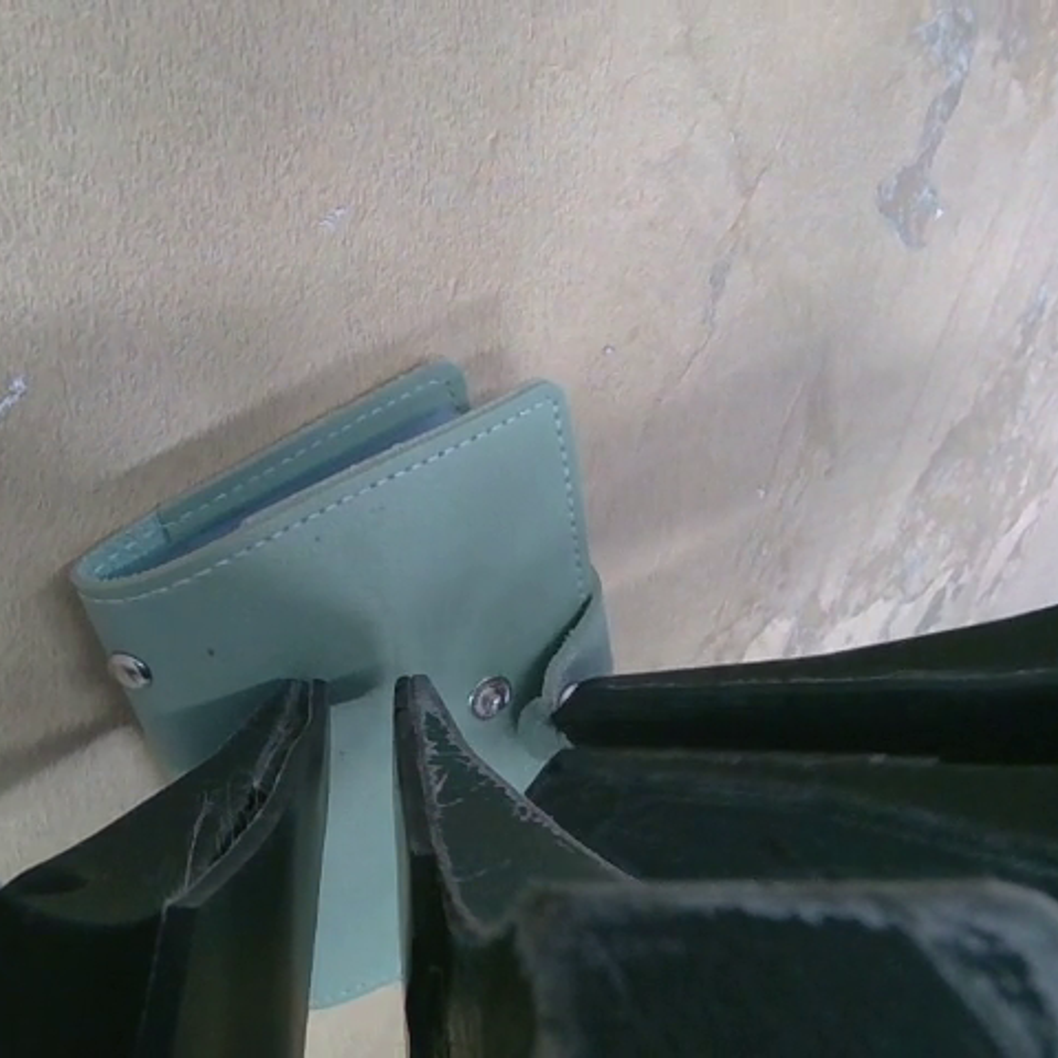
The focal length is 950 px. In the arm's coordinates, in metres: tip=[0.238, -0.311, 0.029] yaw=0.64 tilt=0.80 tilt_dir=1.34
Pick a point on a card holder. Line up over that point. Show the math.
Card holder: at (378, 560)
Where the gripper would land: (340, 685)
Gap right in the picture ≈ 0.007 m
Gap up in the picture ≈ 0.021 m
Picture right, in the arm's axes = (cos(yaw), sin(yaw)) = (cos(0.64), sin(0.64)) = (0.802, 0.597)
Picture up, in the arm's axes = (-sin(yaw), cos(yaw)) = (-0.597, 0.802)
Move = gap right · picture right + gap up · picture up = 0.007 · (0.802, 0.597) + 0.021 · (-0.597, 0.802) = (-0.007, 0.021) m
Goal = tip + move = (0.238, -0.311) + (-0.007, 0.021) = (0.231, -0.290) m
Distance to move = √((-0.007)² + 0.021²) = 0.022 m
Lined up already (within 0.02 m)? 0.022 ≥ 0.02, so no
